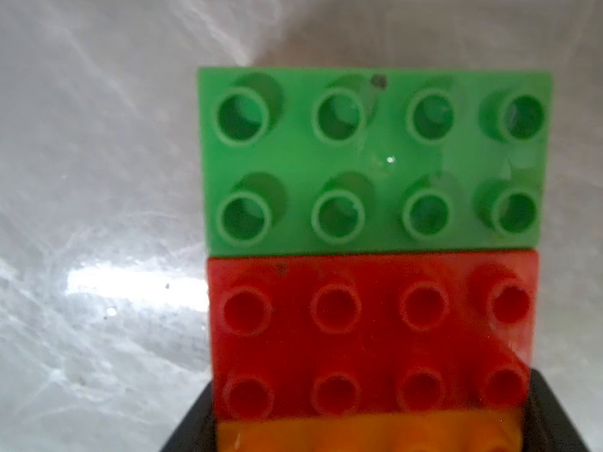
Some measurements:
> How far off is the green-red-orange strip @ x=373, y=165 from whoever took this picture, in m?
0.070 meters
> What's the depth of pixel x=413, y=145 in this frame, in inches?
2.7 inches
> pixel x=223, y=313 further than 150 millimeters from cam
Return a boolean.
false
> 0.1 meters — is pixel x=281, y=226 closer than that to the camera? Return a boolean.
true
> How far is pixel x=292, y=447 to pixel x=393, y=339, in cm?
2.8 centimeters
